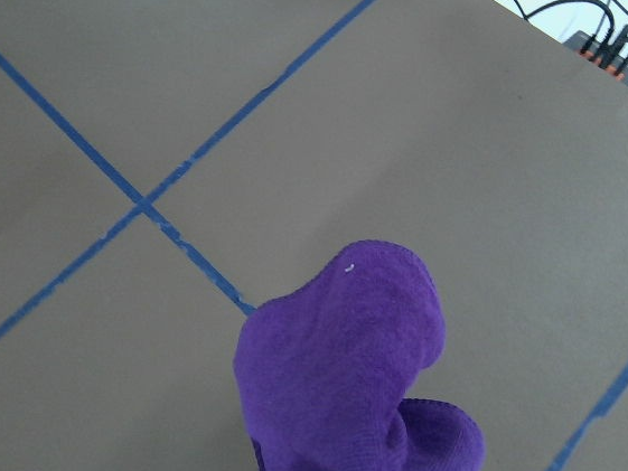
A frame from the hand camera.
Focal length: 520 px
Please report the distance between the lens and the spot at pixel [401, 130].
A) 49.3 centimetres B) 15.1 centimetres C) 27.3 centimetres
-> A)
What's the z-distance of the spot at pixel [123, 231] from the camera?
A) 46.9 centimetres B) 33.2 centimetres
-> A)
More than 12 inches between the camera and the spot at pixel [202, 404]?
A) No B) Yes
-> B)
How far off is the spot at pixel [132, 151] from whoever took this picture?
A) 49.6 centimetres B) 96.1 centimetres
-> A)
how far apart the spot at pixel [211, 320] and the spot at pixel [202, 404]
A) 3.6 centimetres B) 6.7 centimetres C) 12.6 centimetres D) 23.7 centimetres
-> B)
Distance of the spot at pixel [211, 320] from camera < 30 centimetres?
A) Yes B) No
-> B)
